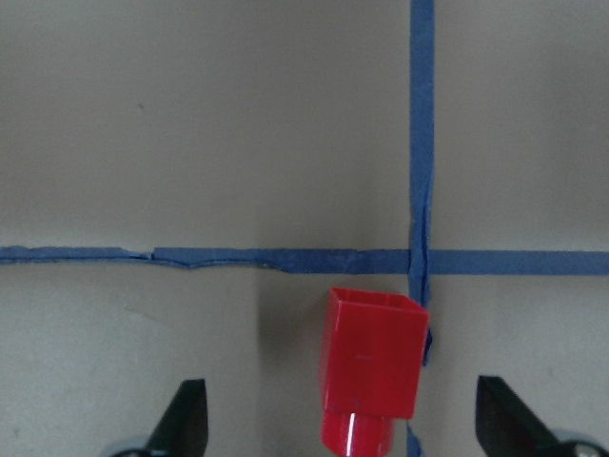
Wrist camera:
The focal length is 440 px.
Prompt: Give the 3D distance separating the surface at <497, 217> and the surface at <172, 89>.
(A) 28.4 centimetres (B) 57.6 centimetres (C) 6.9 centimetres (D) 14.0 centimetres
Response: (D)

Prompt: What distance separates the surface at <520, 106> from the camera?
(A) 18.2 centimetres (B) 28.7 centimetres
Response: (A)

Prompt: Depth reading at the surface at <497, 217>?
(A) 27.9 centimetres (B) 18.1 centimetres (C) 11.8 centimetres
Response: (B)

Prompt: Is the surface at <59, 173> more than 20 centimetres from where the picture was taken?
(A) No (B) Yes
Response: (A)

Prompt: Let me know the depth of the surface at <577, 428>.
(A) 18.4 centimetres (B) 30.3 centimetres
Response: (A)

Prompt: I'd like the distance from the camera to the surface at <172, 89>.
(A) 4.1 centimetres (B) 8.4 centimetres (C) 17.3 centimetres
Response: (C)

